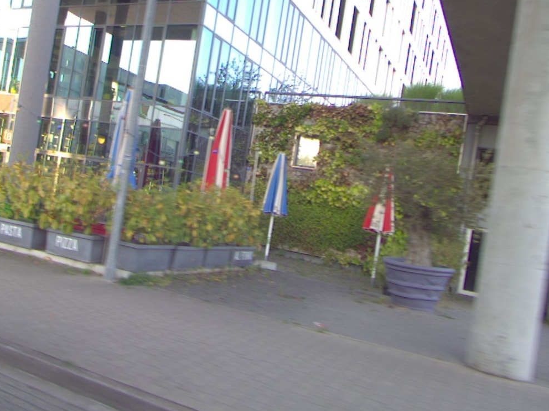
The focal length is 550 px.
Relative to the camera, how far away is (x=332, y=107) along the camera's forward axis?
69.8ft

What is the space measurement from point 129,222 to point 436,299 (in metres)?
5.77

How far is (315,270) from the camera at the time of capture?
19010 millimetres

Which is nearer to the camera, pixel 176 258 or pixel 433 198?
pixel 176 258

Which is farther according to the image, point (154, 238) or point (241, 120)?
point (241, 120)

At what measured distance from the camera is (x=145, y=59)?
7721mm

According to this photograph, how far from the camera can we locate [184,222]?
8934 mm

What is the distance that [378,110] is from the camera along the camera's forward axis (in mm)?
20545

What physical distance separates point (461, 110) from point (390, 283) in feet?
45.3

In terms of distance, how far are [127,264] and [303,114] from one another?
1469 cm

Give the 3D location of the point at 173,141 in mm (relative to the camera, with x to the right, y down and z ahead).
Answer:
(-3578, -2172, 18885)

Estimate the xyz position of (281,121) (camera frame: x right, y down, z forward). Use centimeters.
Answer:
(23, -323, 2188)

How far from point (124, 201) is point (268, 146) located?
14.7m

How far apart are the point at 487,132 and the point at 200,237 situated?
13.5m

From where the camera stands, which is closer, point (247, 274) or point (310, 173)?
point (247, 274)

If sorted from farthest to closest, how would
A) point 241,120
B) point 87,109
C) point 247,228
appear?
point 241,120 → point 87,109 → point 247,228

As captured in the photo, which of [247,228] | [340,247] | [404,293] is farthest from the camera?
[340,247]

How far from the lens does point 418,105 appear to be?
75.9 ft

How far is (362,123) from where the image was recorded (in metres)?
20.8

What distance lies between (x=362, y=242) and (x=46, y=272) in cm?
1439

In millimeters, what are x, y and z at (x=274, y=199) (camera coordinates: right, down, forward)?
(-60, -179, 18106)

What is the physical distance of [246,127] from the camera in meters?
22.6

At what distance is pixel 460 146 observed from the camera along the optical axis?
19745 mm
